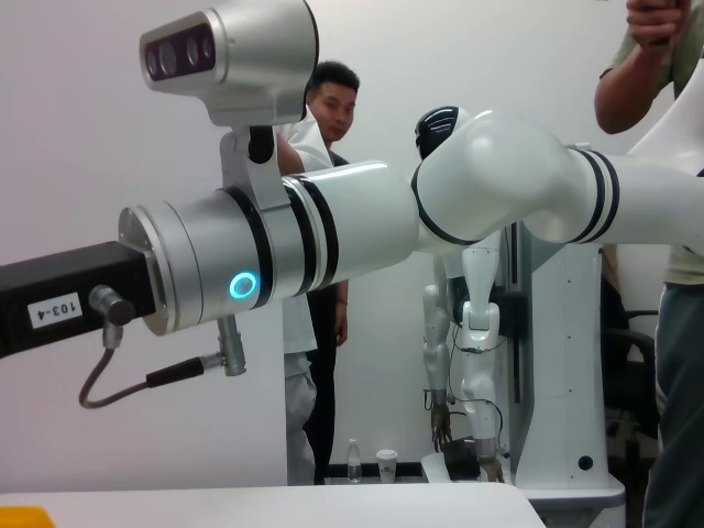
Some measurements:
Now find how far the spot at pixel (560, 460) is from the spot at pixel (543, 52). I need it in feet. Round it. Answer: approx 6 ft
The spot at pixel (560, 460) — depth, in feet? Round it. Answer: Somewhere near 7 ft.
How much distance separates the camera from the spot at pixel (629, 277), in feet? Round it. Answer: The camera is 10 ft from the spot at pixel (629, 277).
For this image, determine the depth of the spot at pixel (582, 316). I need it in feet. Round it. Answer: Around 7 ft.
